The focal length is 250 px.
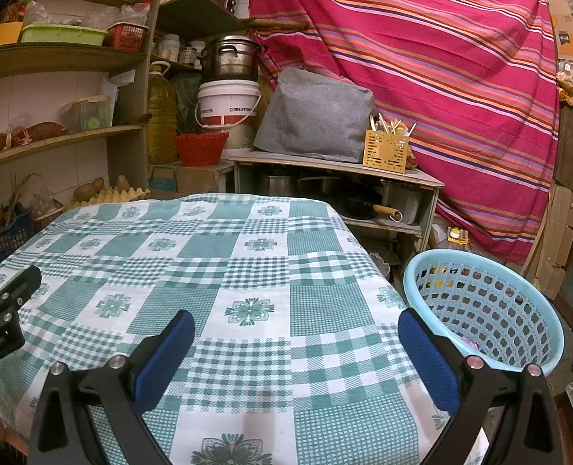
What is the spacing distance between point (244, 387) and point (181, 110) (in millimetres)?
1279

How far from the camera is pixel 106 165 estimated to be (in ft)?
2.881

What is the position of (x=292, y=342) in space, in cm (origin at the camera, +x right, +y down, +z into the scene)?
(0.5, 9.6, 20.0)

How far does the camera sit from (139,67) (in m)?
0.682

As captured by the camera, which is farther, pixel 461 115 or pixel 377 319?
pixel 461 115

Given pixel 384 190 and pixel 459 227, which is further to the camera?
pixel 459 227

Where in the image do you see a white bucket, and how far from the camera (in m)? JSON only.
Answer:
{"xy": [228, 101], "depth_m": 0.965}

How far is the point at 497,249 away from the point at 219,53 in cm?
178.7

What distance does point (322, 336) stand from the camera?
0.679 ft

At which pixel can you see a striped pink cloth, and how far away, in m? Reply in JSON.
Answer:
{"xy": [415, 73], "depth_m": 0.873}

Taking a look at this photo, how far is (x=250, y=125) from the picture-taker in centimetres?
107.1

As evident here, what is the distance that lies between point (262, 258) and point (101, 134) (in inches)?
30.10

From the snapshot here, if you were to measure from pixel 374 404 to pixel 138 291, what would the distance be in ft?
0.876

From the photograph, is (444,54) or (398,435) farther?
(444,54)

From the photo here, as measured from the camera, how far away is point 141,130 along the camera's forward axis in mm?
781

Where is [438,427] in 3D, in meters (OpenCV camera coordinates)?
(0.103, 0.134, 0.105)

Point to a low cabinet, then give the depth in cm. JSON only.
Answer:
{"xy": [334, 166], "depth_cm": 79.5}

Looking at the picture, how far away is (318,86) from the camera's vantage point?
817 mm

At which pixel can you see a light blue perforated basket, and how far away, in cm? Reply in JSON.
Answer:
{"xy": [491, 315], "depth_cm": 29.1}

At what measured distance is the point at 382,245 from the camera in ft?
3.673

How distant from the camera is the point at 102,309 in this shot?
21.2 centimetres
